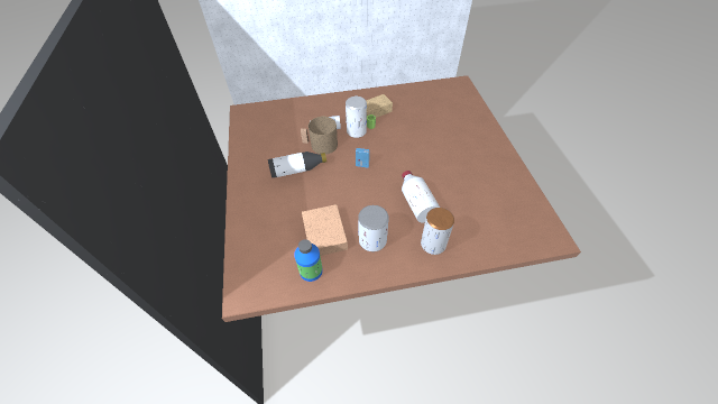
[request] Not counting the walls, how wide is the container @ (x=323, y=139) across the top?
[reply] Approx. 8 cm
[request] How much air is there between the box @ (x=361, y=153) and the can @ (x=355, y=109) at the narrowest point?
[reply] Approx. 11 cm
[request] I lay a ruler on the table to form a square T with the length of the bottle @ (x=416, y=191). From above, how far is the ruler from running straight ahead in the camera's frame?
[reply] Approx. 71 degrees
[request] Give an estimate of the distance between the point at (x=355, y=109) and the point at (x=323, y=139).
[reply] Approx. 13 cm
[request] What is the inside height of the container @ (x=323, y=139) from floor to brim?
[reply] Approx. 8 cm
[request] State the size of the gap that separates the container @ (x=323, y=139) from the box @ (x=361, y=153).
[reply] Approx. 9 cm
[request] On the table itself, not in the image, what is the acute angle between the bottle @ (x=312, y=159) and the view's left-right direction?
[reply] Approx. 16 degrees
